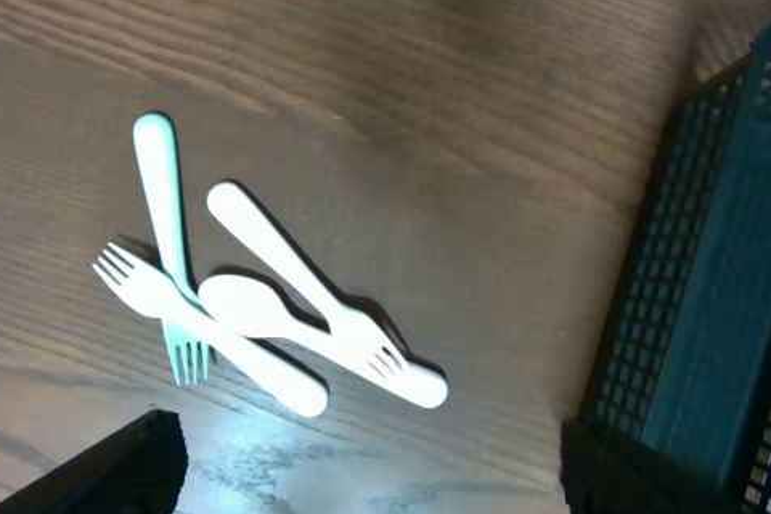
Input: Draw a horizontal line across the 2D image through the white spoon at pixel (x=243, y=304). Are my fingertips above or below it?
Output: Below
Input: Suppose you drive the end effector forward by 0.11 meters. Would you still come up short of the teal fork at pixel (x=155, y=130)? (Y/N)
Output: Y
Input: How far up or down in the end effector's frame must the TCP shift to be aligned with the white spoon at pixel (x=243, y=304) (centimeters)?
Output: 9.0 centimeters down
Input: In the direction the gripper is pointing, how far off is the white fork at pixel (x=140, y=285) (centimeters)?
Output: 19.0 centimeters
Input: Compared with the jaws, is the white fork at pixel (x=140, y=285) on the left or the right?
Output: Left
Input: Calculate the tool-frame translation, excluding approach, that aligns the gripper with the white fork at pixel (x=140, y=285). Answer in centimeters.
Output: 13.0 centimeters left, then 7.5 centimeters down
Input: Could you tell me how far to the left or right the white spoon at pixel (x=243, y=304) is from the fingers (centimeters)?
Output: 7.3 centimeters left
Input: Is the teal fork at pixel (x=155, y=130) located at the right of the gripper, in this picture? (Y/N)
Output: N
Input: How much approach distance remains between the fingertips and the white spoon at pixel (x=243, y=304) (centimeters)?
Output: 19.3 centimeters
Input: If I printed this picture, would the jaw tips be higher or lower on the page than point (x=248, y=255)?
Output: Lower
